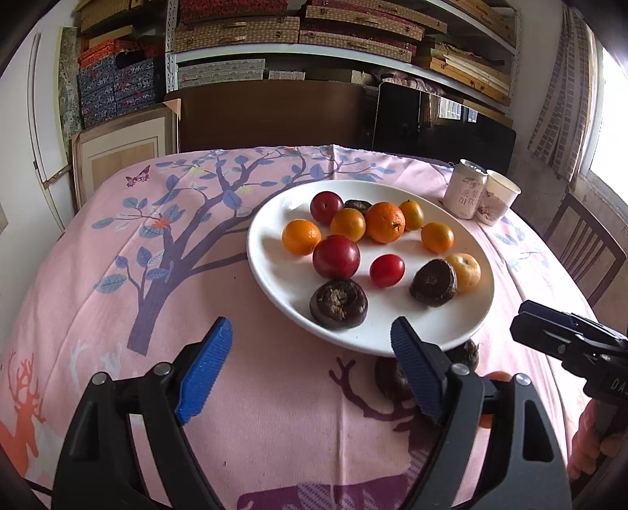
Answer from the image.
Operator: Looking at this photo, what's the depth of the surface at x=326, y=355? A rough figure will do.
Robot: 17 centimetres
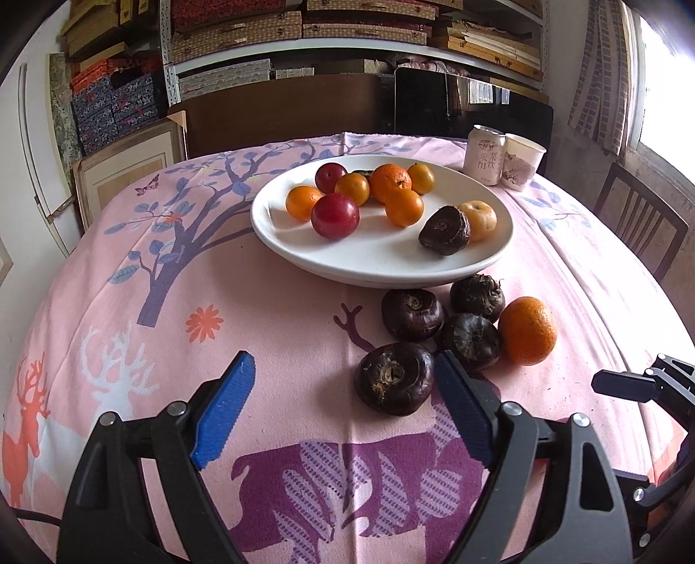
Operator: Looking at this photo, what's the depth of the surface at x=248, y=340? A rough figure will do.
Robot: 17 centimetres
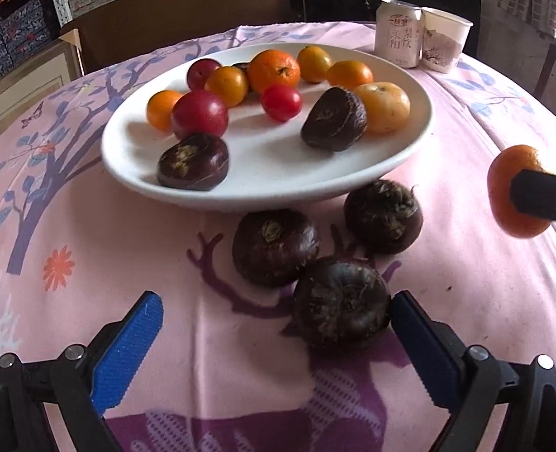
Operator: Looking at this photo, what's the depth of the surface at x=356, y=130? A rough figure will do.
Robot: 15 centimetres
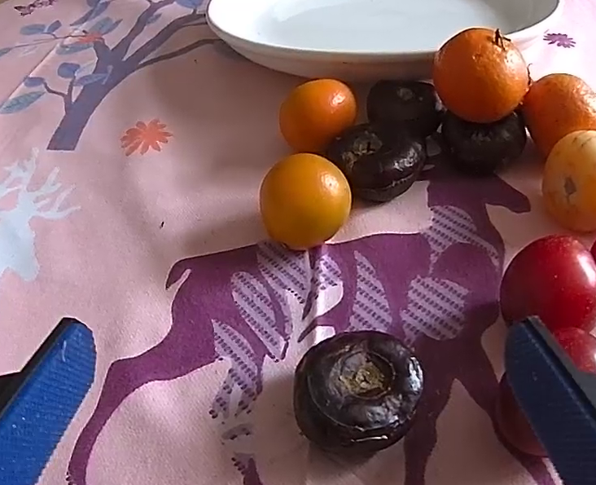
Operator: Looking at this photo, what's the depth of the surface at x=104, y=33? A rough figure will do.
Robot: 41 centimetres
